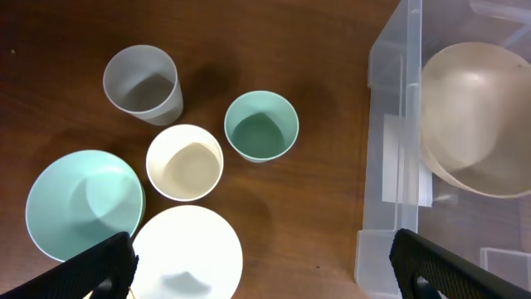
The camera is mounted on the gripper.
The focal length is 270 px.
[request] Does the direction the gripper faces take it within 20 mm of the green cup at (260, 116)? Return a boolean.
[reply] false
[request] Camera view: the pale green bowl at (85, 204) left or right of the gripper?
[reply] The pale green bowl at (85, 204)? left.
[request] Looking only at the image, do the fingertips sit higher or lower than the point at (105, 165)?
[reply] The fingertips are lower in the image.
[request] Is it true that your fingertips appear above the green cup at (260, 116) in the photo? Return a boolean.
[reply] False.
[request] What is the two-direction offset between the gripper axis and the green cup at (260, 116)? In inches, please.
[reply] To center the green cup at (260, 116) on the tool axis, the gripper moves 0.3 in to the left and 1.7 in down.
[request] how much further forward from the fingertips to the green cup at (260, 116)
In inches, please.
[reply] About 10.4 in along the axis.
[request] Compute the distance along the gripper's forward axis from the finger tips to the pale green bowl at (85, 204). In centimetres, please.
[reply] Approx. 19.4 cm.
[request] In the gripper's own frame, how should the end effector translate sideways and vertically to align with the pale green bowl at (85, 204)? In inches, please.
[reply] You'd move 8.7 in to the left and 5.2 in down.
